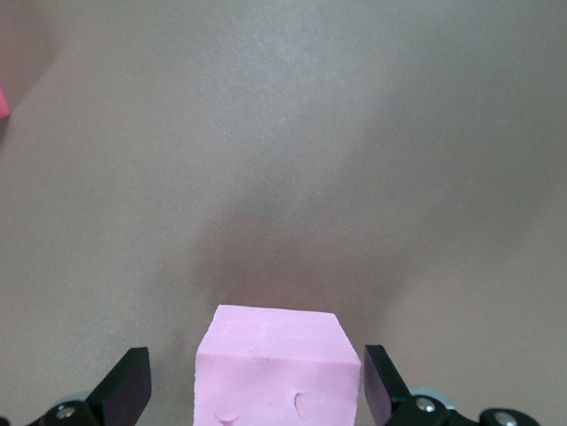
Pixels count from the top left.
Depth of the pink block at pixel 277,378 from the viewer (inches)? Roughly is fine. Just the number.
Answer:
5
